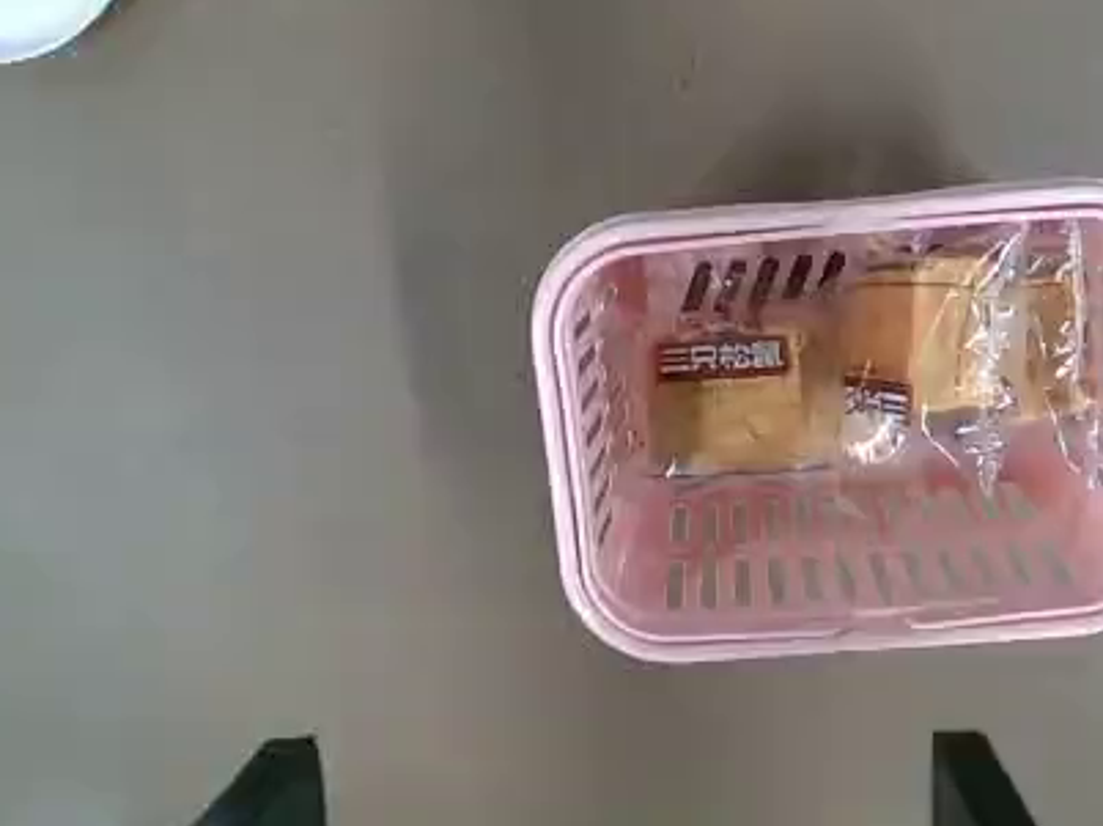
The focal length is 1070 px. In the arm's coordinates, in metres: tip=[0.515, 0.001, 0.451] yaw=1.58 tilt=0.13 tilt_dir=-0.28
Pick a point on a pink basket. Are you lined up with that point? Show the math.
Pink basket: at (736, 563)
Where the gripper would land: (711, 277)
Offset right in the image ≈ 0.014 m
Offset up in the image ≈ -0.130 m
Image right, in the arm's axes = (cos(yaw), sin(yaw)) = (cos(1.58), sin(1.58)) = (-0.009, 1.000)
Image up, in the arm's axes = (-sin(yaw), cos(yaw)) = (-1.000, -0.009)
Move = offset right · image right + offset up · image up = 0.014 · (-0.009, 1.000) + (-0.130) · (-1.000, -0.009) = (0.130, 0.015) m
New position = tip + move = (0.515, 0.001) + (0.130, 0.015) = (0.645, 0.016) m
Distance to move = √(0.130² + 0.015²) = 0.131 m
Lined up (within 0.02 m)? 0.131 ≥ 0.02, so no
